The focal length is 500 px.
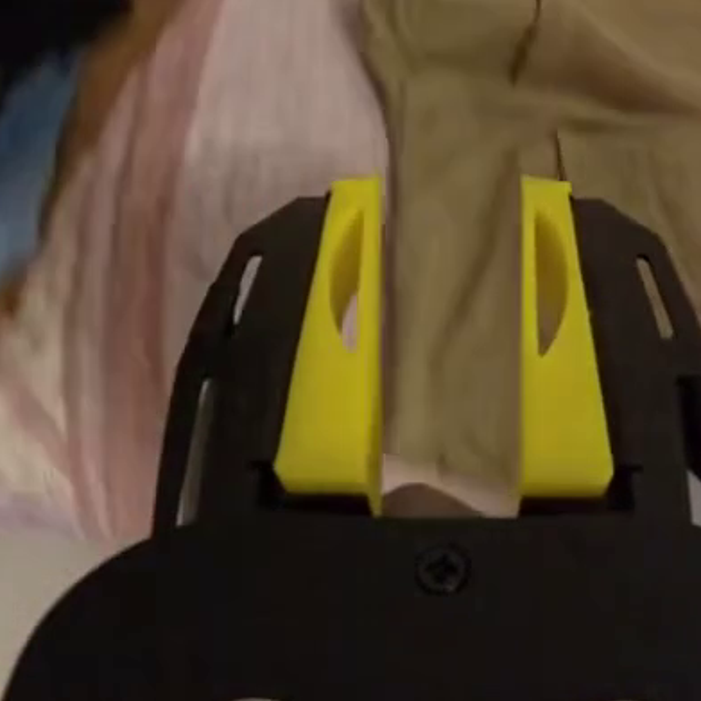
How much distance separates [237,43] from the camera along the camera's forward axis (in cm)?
68.4

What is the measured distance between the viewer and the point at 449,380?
562mm

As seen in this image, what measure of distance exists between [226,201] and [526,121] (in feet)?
1.53

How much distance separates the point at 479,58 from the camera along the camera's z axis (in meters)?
0.70

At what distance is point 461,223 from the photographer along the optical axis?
0.60 m

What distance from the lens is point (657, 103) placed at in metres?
0.77

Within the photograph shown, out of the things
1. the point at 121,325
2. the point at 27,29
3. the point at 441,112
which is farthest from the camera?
the point at 441,112

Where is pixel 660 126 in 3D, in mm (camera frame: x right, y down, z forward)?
(581, -394, 760)

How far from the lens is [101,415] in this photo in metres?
0.53

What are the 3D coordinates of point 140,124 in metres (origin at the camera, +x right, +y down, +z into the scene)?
(-0.300, -0.284, 0.625)

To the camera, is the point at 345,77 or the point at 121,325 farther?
the point at 345,77

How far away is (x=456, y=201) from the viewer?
2.009ft

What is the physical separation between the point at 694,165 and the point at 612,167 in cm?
22.0

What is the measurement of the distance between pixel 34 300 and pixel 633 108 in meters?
1.00

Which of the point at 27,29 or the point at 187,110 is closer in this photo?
the point at 27,29

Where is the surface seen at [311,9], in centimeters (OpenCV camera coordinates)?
(-9.0, -56.8, 73.5)

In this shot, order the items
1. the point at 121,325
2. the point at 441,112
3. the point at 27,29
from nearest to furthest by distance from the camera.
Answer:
the point at 27,29, the point at 121,325, the point at 441,112

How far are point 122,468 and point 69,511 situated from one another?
0.09 metres

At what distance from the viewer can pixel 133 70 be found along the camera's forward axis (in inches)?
25.43

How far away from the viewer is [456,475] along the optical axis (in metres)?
0.55

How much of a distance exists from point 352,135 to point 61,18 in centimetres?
40.6

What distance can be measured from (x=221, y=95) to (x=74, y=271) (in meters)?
0.32

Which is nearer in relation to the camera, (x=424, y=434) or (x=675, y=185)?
(x=424, y=434)
